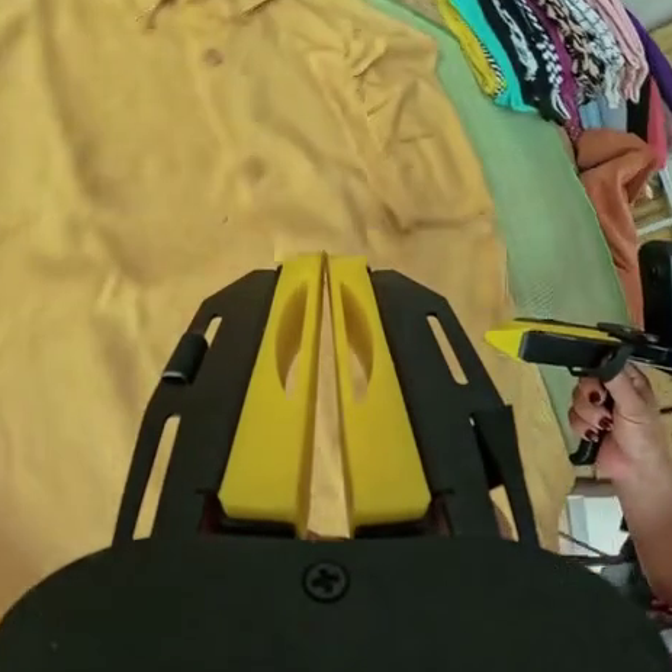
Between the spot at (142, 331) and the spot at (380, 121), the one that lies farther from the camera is the spot at (380, 121).
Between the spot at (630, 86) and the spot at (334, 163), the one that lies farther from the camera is the spot at (630, 86).
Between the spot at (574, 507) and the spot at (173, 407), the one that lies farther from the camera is the spot at (574, 507).
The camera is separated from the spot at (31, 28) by 16.6 cm.
